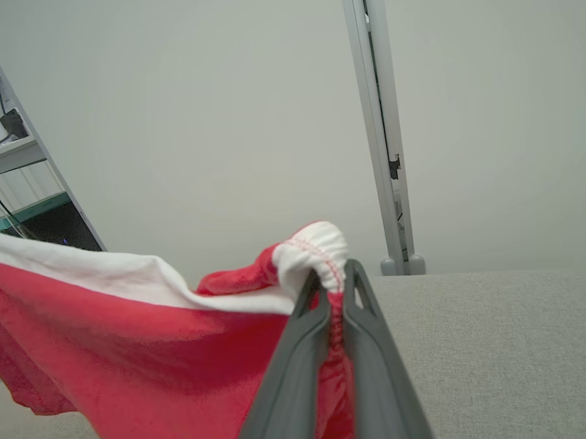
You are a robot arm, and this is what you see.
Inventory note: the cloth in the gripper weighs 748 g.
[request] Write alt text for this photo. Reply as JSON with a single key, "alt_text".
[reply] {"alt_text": "A dark grey gripper pinches a red cloth with white trim in front of pale panels and a grey surface."}
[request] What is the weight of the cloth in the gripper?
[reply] 748 g
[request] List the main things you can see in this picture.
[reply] Gripper fingers, red and white cloth, pale panels, metal upright, grey surface, shelving at the left
[request] I'd like the distance from the camera to pixel (221, 128).
[reply] About 750mm
[request] depth from camera for pixel (166, 123)
[reply] About 798mm
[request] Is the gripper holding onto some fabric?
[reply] Yes, it is.
[request] Out of the garment located at (120, 342) and pixel (204, 106), which one is the farther away?
[reply] Pixel (204, 106)
[request] I'd like to know which is nearer the camera: pixel (171, 153) or pixel (141, 424).
[reply] Pixel (141, 424)
